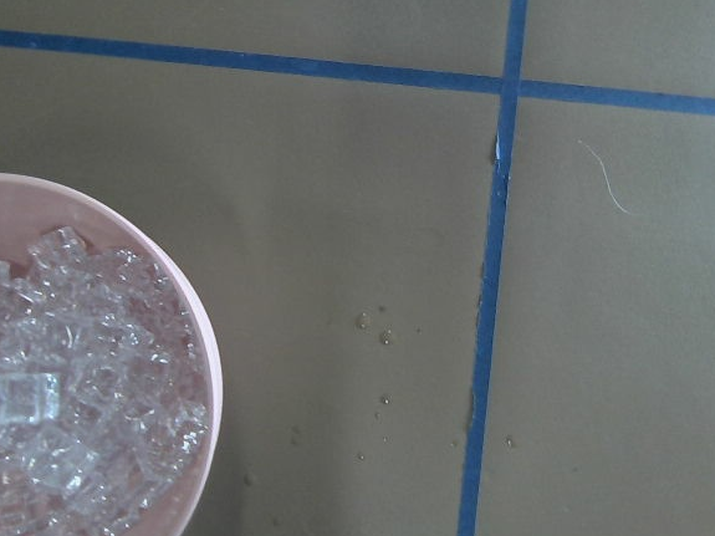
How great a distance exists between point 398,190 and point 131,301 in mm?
162

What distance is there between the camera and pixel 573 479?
1.097 ft

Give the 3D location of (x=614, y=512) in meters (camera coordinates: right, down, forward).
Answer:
(0.151, 0.143, 0.333)

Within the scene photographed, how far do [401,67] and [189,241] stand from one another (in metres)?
0.16

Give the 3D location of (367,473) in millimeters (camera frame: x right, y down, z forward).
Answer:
(6, 121, 340)

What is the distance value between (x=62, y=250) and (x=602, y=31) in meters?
0.33

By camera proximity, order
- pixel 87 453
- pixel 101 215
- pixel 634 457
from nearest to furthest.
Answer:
pixel 101 215, pixel 87 453, pixel 634 457

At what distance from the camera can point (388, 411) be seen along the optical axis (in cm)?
34.0

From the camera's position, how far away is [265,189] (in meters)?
0.35

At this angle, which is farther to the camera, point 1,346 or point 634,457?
point 634,457

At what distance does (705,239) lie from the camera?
333 millimetres

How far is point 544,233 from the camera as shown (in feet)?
1.11

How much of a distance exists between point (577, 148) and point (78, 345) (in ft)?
0.98

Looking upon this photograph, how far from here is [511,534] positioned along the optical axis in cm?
33.5

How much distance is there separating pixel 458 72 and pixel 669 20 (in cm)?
13.0

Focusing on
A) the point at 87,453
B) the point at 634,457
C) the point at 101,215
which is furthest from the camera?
the point at 634,457

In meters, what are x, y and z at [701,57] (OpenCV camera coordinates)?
(0.205, -0.125, 0.335)

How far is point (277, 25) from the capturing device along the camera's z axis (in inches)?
13.66

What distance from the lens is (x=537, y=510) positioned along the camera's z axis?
335 millimetres

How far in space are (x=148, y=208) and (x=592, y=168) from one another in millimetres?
266

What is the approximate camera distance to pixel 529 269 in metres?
0.34

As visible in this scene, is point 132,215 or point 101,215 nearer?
point 101,215

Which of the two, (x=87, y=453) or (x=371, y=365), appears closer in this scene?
(x=87, y=453)
